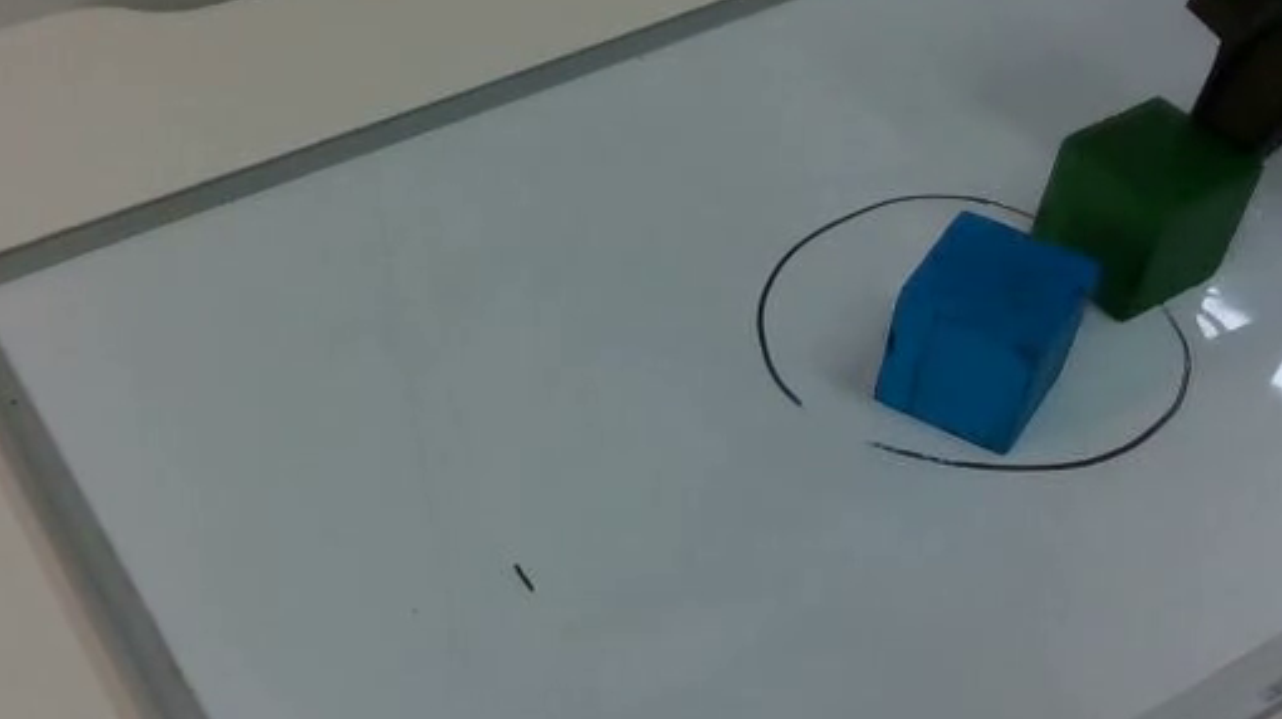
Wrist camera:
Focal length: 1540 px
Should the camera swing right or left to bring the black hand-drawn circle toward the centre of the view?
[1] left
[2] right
2
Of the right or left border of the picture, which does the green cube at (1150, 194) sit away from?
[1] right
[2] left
2
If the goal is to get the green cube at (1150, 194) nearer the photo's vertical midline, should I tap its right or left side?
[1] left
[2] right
2
